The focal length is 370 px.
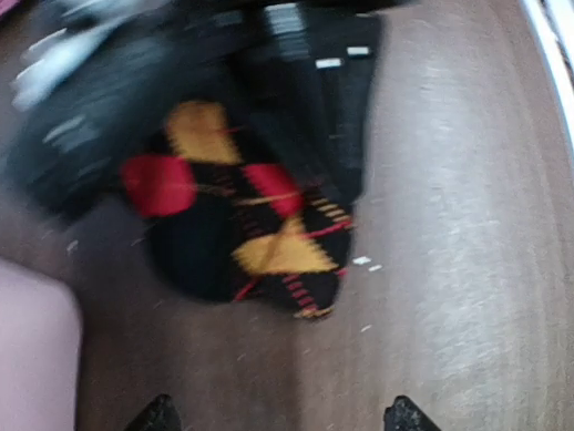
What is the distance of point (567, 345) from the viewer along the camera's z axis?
15.1 centimetres

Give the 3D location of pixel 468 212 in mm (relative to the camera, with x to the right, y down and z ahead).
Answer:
(89, -2, 168)

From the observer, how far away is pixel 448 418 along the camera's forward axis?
0.510 feet

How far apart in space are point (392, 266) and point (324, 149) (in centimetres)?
7.2

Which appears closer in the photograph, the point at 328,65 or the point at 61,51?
the point at 61,51

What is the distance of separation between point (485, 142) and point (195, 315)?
0.565ft

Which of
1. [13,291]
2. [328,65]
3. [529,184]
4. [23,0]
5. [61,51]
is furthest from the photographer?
[23,0]

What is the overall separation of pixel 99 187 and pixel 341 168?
9.3cm

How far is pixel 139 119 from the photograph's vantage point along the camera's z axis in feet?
0.244

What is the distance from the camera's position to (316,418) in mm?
164

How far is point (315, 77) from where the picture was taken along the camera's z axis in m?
0.108

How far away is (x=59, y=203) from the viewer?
2.55 inches

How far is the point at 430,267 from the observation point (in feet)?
0.549

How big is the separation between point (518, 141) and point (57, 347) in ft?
0.858

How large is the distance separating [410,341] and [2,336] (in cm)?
18.2

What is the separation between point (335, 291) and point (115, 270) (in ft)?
0.385

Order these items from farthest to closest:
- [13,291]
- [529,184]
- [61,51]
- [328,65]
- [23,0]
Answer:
[23,0] > [529,184] > [13,291] > [328,65] > [61,51]

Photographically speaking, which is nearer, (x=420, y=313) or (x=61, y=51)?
(x=61, y=51)

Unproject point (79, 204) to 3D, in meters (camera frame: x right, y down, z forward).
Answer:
(-0.042, -0.002, 0.068)

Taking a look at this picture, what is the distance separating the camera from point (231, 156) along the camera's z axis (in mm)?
173

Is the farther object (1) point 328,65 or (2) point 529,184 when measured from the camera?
(2) point 529,184

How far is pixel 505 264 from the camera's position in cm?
16.3

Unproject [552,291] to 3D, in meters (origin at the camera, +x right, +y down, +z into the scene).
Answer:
(0.137, 0.038, 0.157)
